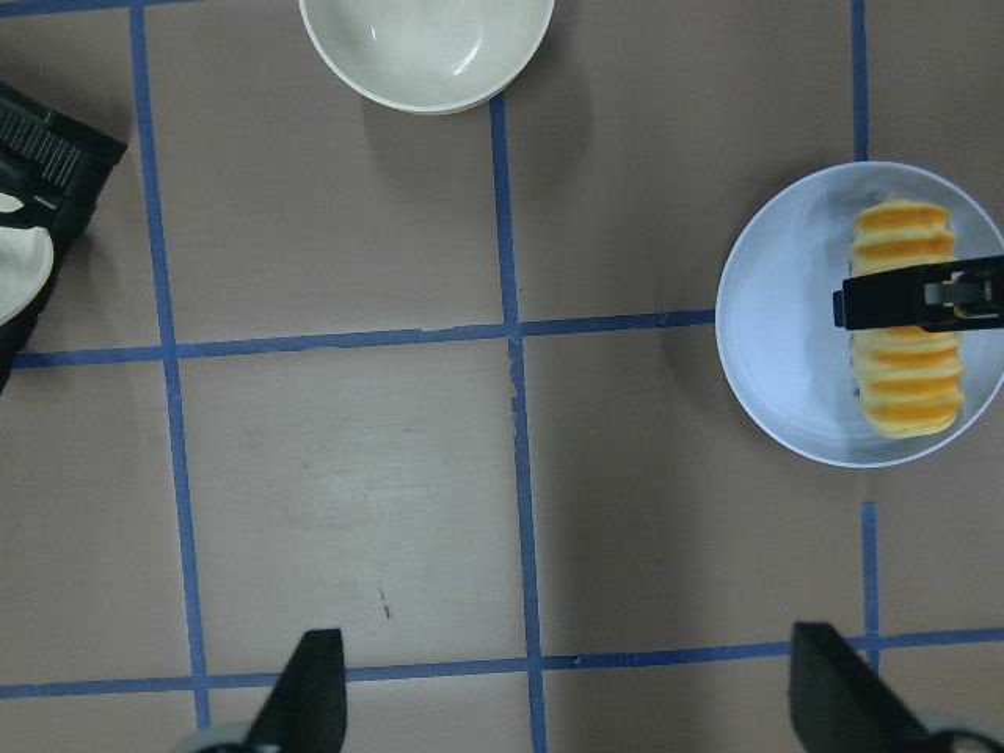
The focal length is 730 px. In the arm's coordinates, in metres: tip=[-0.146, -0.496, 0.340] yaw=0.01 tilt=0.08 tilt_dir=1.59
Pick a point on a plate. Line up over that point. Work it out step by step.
Plate: at (782, 352)
Going straight down, the gripper lands at: (529, 445)
Error right in the picture ~ 0.174 m
Error up in the picture ~ 0.062 m
Picture right, in the arm's axes = (cos(yaw), sin(yaw)) = (cos(0.01), sin(0.01)) = (1.000, 0.010)
Picture up, in the arm's axes = (-sin(yaw), cos(yaw)) = (-0.010, 1.000)
Move = error right * picture right + error up * picture up = 0.174 * (1.000, 0.010) + 0.062 * (-0.010, 1.000) = (0.173, 0.064) m
Goal = tip + move = (-0.146, -0.496) + (0.173, 0.064) = (0.027, -0.432) m
Length of the move = sqrt(0.173**2 + 0.064**2) = 0.184 m
Lined up to begin with (within 0.02 m)? 0.184 >= 0.02, so no
